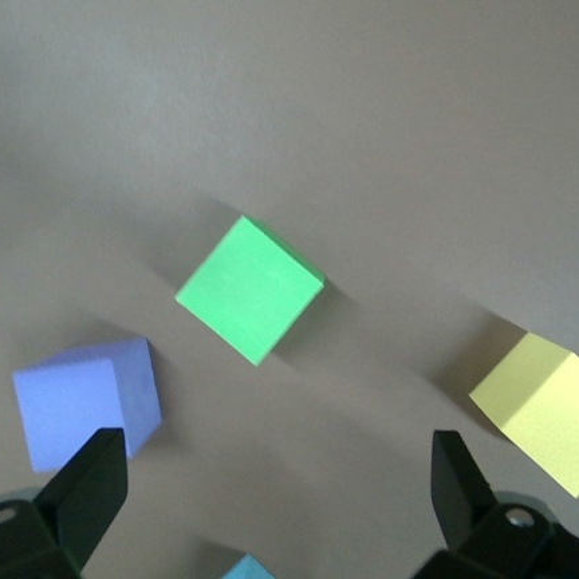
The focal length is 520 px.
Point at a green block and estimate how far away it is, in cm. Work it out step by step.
Pixel: (255, 284)
Edge pixels: (216, 331), (287, 244)
Size in pixels = sqrt((287 - 216)**2 + (331 - 244)**2) = 112 px
Real size ~ 6.4 cm
Distance = focal length * real size / size in pixels = 520 * 6.4 / 112 = 29.7 cm
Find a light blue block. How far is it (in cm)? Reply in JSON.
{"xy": [82, 390], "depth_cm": 29.9}
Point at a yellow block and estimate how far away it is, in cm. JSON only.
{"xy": [543, 397], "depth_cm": 29.1}
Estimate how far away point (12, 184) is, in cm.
35.3
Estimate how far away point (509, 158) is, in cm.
34.6
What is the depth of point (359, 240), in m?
0.351
